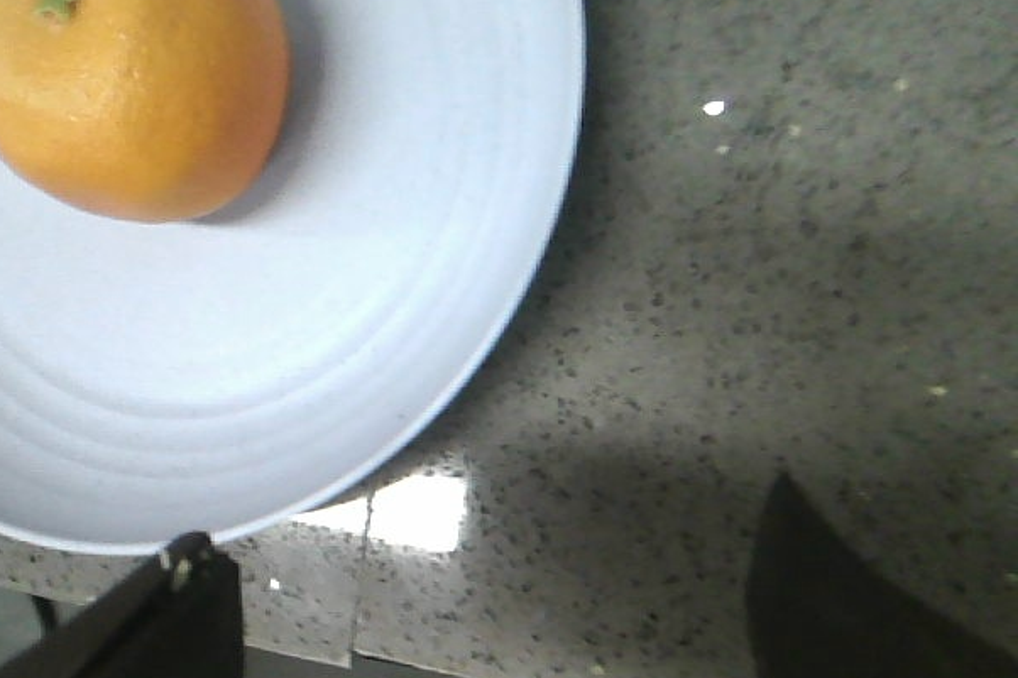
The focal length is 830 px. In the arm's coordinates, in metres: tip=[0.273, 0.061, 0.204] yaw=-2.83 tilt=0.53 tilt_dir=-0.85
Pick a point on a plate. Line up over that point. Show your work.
Plate: at (147, 382)
Where the gripper would land: (574, 533)
Gap right in the image ~ -0.115 m
Gap up in the image ~ 0.042 m
Image right, in the arm's axes = (cos(yaw), sin(yaw)) = (cos(-2.83), sin(-2.83)) = (-0.952, -0.307)
Image up, in the arm's axes = (-sin(yaw), cos(yaw)) = (0.307, -0.952)
Move = gap right * image right + gap up * image up = -0.115 * (-0.952, -0.307) + 0.042 * (0.307, -0.952) = (0.122, -0.005) m
Target = tip + move = (0.273, 0.061) + (0.122, -0.005) = (0.395, 0.056) m
Length of the move = sqrt(0.122**2 + (-0.005)**2) = 0.122 m
Lined up before moving (within 0.02 m)? 0.122 >= 0.02, so no
